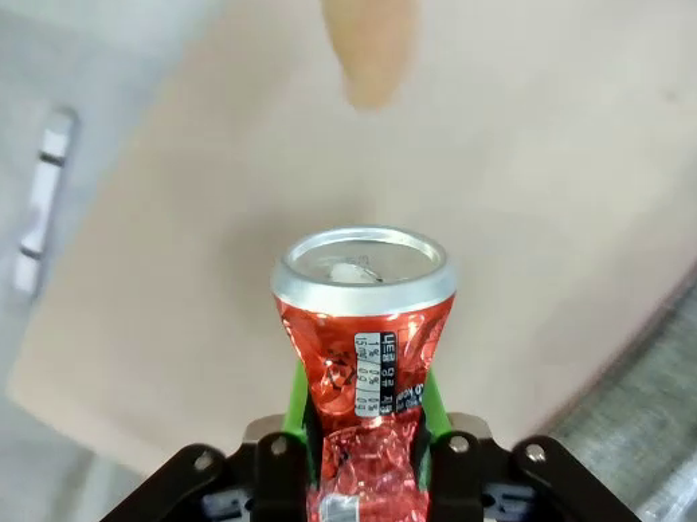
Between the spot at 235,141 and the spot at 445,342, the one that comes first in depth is the spot at 235,141.
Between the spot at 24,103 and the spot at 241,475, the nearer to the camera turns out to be the spot at 241,475.
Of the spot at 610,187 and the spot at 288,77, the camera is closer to the spot at 288,77.
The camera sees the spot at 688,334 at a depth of 21.8 cm.
